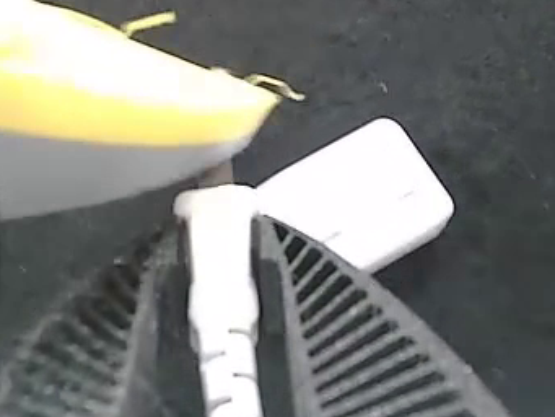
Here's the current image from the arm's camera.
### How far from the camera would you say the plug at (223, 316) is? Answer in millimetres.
116

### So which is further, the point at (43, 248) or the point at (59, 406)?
point at (43, 248)

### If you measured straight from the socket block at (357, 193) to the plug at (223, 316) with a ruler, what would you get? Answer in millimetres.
76

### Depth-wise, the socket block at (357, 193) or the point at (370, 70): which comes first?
socket block at (357, 193)

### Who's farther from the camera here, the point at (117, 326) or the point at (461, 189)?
point at (461, 189)

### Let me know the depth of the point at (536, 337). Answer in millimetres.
192

